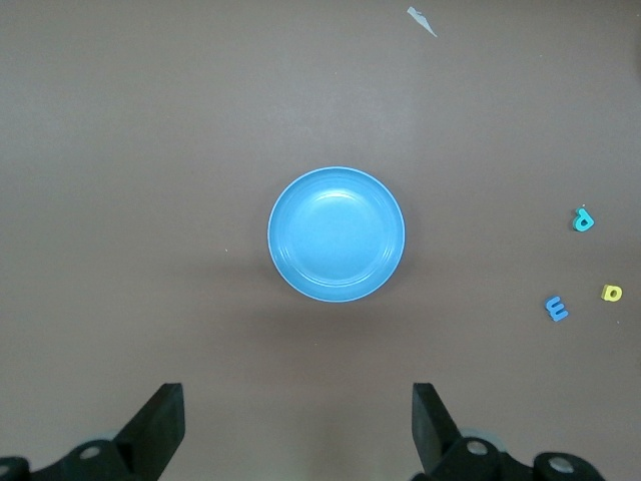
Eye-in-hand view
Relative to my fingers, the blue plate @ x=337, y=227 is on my right.
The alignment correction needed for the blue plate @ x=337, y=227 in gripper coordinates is 2.9 centimetres to the right and 5.1 centimetres up.
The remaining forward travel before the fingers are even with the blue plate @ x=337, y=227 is 41.6 centimetres.
